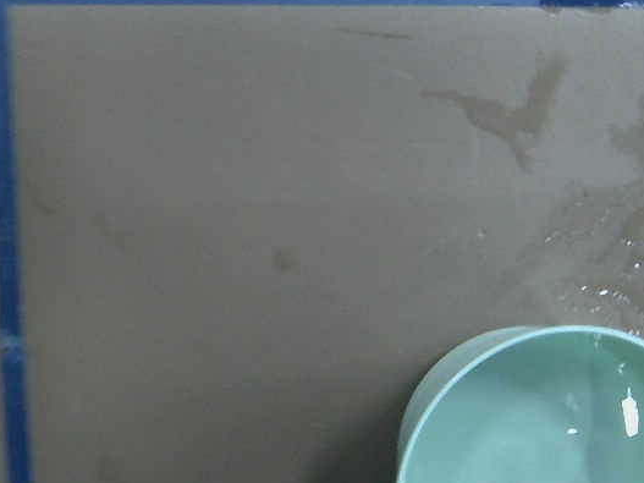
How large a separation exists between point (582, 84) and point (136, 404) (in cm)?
22.0

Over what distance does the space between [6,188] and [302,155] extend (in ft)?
0.368

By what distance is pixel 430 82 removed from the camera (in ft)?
0.739

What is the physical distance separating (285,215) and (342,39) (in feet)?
0.236

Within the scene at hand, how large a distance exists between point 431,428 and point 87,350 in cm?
13.9

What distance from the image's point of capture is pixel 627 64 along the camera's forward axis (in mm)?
232

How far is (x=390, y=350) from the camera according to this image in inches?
9.13

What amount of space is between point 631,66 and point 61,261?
9.45 inches

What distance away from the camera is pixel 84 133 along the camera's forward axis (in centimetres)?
21.5

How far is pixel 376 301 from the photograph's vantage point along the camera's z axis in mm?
230

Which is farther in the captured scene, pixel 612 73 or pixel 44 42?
pixel 612 73

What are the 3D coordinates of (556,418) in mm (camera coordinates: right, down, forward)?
(95, 72, 231)

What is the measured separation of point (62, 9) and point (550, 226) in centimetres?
20.8

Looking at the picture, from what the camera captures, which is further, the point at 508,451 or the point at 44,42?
the point at 508,451

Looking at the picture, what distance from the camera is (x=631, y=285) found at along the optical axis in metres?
0.239

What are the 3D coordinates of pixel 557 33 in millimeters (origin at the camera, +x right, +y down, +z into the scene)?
(95, -84, 228)

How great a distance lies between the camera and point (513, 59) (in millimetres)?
228

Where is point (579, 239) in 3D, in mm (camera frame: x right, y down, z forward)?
(107, -1, 236)

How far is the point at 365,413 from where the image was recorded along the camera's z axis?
0.764ft

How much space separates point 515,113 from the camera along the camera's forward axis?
9.03 inches
